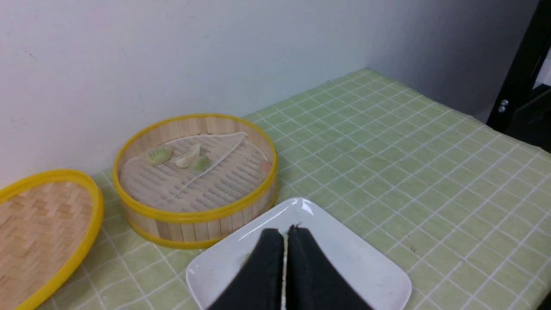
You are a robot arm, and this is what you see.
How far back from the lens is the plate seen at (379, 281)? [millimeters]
Around 529 millimeters
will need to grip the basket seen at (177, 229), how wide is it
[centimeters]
Around 25.0 centimeters
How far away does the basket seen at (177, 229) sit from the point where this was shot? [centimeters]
Around 54.9 centimeters
